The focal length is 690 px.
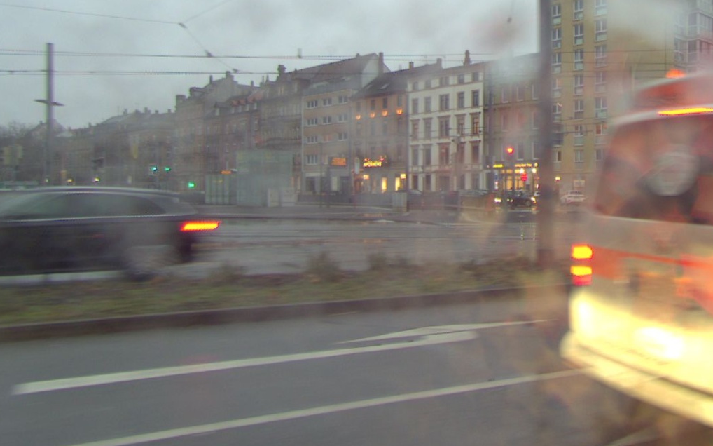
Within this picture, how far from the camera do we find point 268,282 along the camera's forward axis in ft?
31.4

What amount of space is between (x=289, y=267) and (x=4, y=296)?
3.94 meters

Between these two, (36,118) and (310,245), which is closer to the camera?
(310,245)

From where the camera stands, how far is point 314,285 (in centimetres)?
895

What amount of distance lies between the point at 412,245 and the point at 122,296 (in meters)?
4.88

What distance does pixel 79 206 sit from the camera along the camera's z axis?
1131cm

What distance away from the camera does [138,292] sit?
854 cm

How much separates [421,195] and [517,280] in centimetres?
4243

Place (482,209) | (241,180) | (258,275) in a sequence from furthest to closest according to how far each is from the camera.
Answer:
(241,180) > (482,209) > (258,275)

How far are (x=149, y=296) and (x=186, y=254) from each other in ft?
11.8

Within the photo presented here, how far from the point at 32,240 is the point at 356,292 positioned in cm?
538

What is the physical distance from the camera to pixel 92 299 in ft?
26.6

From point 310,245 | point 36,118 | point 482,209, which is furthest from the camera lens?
point 482,209

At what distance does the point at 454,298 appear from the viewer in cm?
840

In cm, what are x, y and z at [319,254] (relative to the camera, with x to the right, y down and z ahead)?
(-49, 41, 983)

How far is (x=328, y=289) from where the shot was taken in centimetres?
853

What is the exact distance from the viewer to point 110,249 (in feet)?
37.0

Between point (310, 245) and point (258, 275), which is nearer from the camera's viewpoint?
point (310, 245)

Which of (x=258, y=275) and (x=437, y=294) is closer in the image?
(x=437, y=294)

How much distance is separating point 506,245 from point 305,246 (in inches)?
182

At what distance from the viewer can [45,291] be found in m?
8.93

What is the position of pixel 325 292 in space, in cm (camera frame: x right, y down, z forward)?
(-33, 77, 812)

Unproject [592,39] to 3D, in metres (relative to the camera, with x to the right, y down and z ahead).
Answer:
(25.70, -19.15, 71.74)
